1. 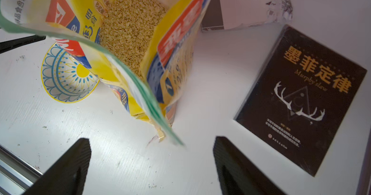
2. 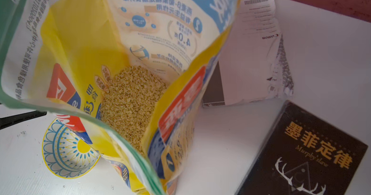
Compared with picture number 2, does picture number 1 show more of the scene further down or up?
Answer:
down
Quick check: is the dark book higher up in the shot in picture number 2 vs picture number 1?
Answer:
no
